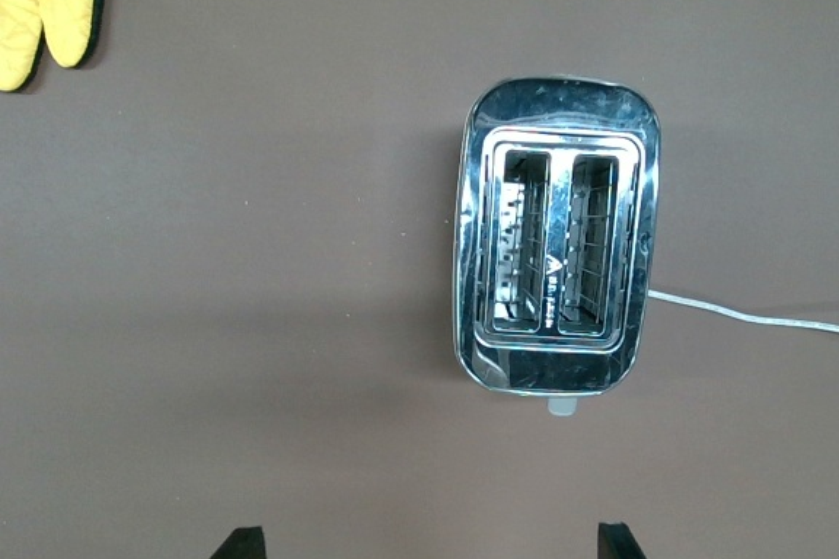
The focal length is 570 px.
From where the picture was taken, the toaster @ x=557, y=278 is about 44 cm away.
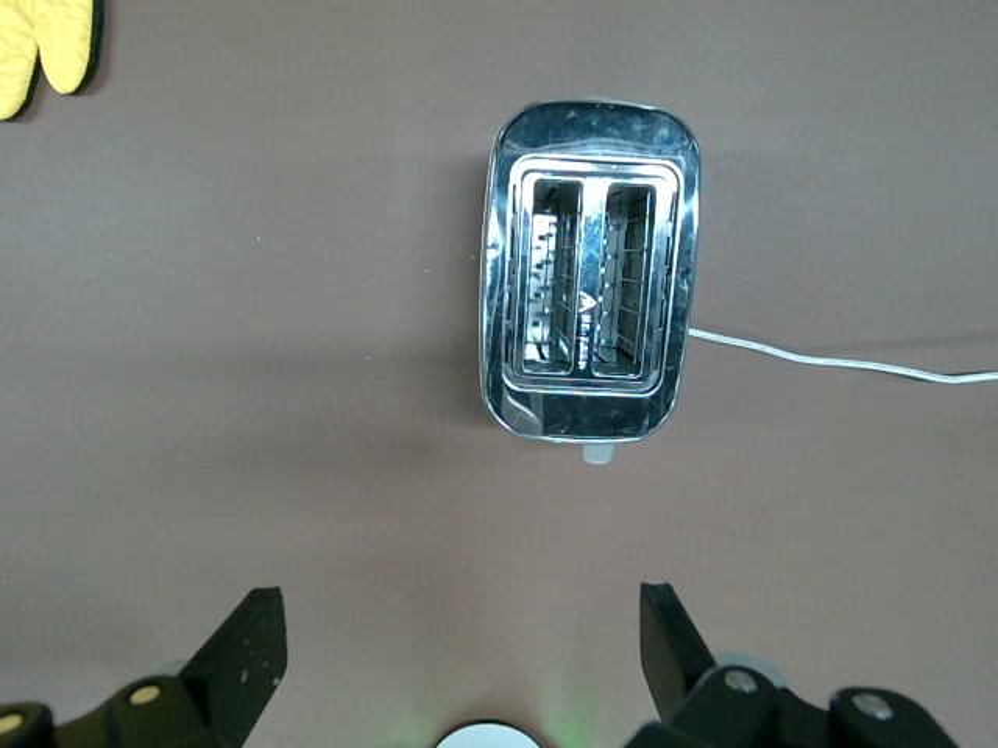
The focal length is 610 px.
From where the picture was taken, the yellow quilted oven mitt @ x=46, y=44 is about 56 cm away.
